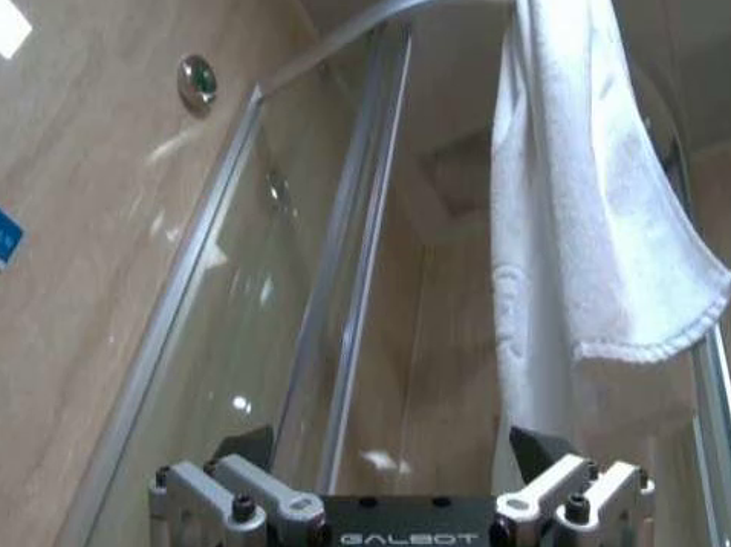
Measured from the camera, the spot at pixel (317, 411) is 622 millimeters away.
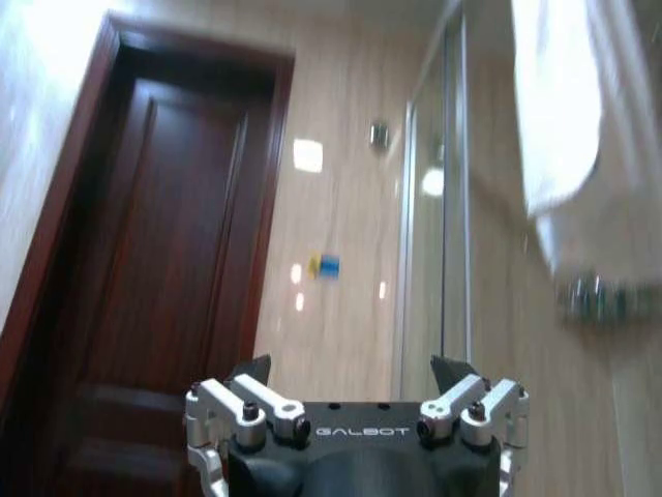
Measured from the camera, the spot at pixel (207, 145) is 1407 millimeters away.
